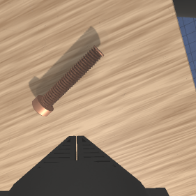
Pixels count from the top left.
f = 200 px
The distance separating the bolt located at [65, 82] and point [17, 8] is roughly 11 centimetres.
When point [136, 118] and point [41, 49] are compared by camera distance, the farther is point [136, 118].
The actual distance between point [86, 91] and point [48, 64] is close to 7 centimetres.
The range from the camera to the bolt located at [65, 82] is 27 centimetres.
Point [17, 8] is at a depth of 24 centimetres.
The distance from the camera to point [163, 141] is 35 centimetres.
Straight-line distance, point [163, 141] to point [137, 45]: 17 centimetres.
